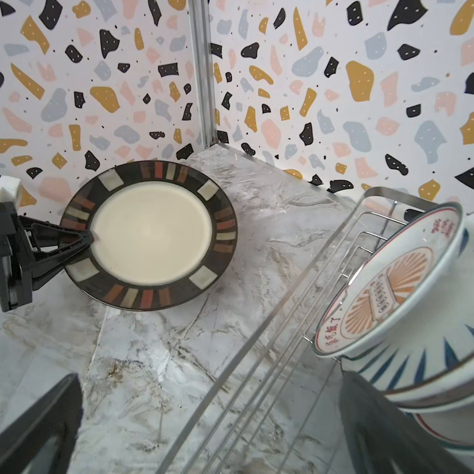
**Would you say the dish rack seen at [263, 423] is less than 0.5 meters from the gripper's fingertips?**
Yes

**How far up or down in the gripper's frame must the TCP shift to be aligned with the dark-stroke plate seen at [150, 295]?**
The TCP, moving up or down in the end effector's frame to center on the dark-stroke plate seen at [150, 295], needs to go 0.102 meters down.

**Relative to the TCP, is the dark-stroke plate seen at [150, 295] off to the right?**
No

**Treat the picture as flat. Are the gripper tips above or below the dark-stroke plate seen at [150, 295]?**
The gripper tips appear below the dark-stroke plate seen at [150, 295] in the picture.

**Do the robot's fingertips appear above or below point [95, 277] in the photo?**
The robot's fingertips appear below point [95, 277] in the photo.

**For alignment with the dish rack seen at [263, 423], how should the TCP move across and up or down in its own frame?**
Aligning the claw with the dish rack seen at [263, 423] in the gripper frame takes 0.055 meters right and 0.195 meters down.

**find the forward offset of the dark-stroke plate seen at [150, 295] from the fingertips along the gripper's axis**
Ignoring sideways offset, the dark-stroke plate seen at [150, 295] is ahead of the fingertips along the tool axis by 0.175 meters.

